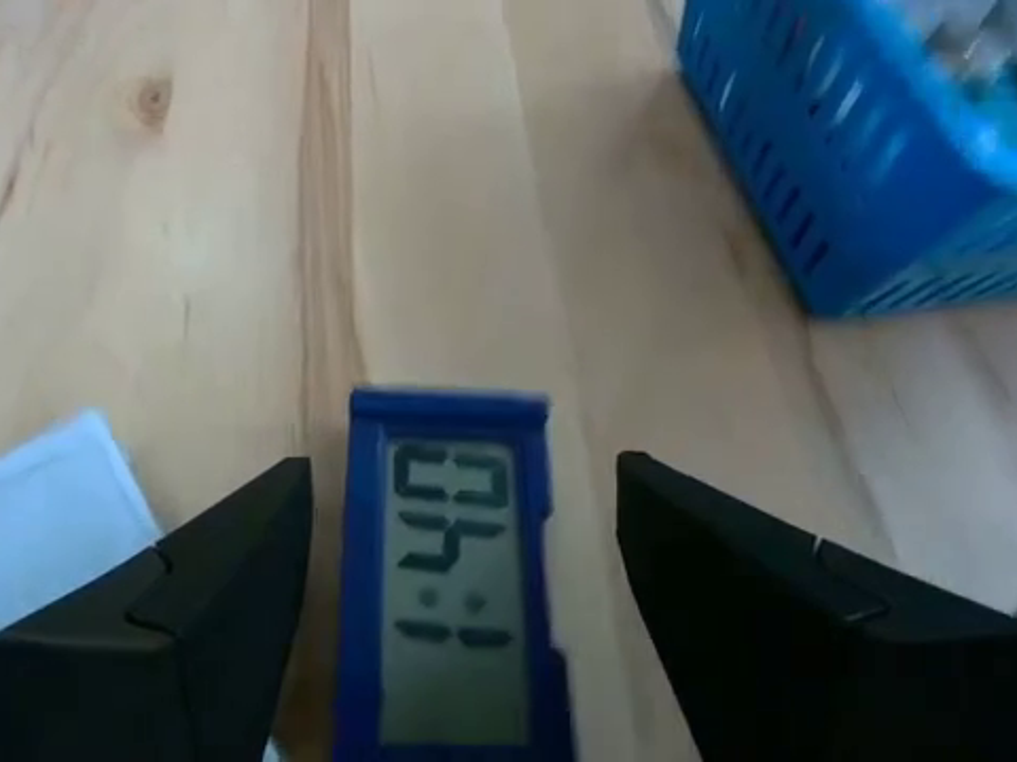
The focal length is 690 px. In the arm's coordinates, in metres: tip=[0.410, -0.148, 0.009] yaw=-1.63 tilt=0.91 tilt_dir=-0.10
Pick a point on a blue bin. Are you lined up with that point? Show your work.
Blue bin: pixel (922, 219)
Where the gripper would land, going straight down: (477, 506)
Error right in the image ≈ 0.073 m
Error up in the image ≈ 0.041 m
Image right, in the arm's axes = (cos(yaw), sin(yaw)) = (cos(-1.63), sin(-1.63)) = (-0.059, -0.998)
Image up, in the arm's axes = (-sin(yaw), cos(yaw)) = (0.998, -0.059)
Move = error right × image right + error up × image up = 0.073 × (-0.059, -0.998) + 0.041 × (0.998, -0.059) = (0.037, -0.075) m
Target = tip + move = (0.410, -0.148) + (0.037, -0.075) = (0.447, -0.223) m
Length of the move = √(0.037² + (-0.075)²) = 0.084 m
Lined up (within 0.02 m)? 0.084 ≥ 0.02, so no
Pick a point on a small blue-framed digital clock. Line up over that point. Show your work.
Small blue-framed digital clock: pixel (452, 680)
Where the gripper would land, going straight down: (477, 506)
Error right in the image ≈ -0.004 m
Error up in the image ≈ -0.026 m
Image right, in the arm's axes = (cos(yaw), sin(yaw)) = (cos(-1.63), sin(-1.63)) = (-0.059, -0.998)
Image up, in the arm's axes = (-sin(yaw), cos(yaw)) = (0.998, -0.059)
Move = error right × image right + error up × image up = -0.004 × (-0.059, -0.998) + (-0.026) × (0.998, -0.059) = (-0.026, 0.006) m
Target = tip + move = (0.410, -0.148) + (-0.026, 0.006) = (0.384, -0.142) m
Length of the move = √((-0.026)² + 0.006²) = 0.027 m
Lined up to begin with (within 0.02 m)? 0.027 ≥ 0.02, so no
